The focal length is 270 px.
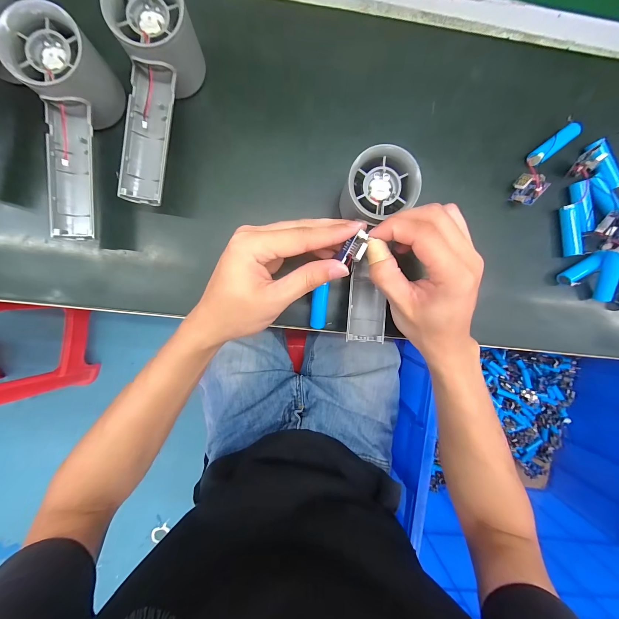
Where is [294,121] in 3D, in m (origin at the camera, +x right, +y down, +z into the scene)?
(-0.015, -0.183, 0.260)

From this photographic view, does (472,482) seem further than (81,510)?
Yes

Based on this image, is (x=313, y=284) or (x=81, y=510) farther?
(x=81, y=510)

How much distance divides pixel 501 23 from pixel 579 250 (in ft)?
0.766

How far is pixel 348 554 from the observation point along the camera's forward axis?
0.250 meters

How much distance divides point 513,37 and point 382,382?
16.81 inches

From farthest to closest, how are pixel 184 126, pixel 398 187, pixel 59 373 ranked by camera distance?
1. pixel 59 373
2. pixel 184 126
3. pixel 398 187

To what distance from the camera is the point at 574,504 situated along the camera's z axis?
66.6 cm

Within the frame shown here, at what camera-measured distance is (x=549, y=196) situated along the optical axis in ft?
0.932

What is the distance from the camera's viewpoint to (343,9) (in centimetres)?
25.4

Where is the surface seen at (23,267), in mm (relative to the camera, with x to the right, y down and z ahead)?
(-272, -40, 254)

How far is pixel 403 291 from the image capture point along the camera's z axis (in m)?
0.204

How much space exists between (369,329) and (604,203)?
0.831ft

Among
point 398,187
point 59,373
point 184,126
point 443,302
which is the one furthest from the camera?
point 59,373

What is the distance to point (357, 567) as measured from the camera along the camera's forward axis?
9.37 inches

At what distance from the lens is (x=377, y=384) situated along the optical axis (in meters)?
0.423

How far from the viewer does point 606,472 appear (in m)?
0.624

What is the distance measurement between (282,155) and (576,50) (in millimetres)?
318

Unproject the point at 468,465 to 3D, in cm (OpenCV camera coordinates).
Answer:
(16.1, 15.7, 27.1)

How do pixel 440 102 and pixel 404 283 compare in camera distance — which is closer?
pixel 404 283

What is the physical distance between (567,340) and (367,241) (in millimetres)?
304

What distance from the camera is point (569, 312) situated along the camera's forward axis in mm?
300

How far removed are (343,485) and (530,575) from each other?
0.190m
